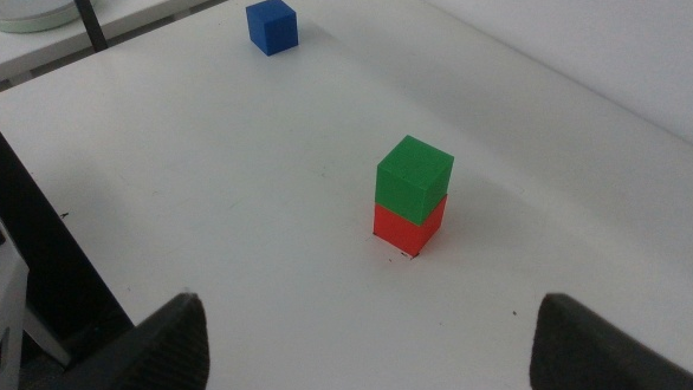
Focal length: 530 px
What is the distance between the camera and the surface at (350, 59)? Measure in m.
It's roughly 0.734 metres from the lens.
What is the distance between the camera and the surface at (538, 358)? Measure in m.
It's roughly 0.116 metres from the lens.
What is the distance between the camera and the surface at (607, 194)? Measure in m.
It's roughly 0.587 metres from the lens.
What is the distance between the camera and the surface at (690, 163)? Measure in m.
It's roughly 0.624 metres from the lens.
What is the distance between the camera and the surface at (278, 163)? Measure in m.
It's roughly 0.601 metres from the lens.
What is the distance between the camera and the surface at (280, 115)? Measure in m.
It's roughly 0.654 metres from the lens.
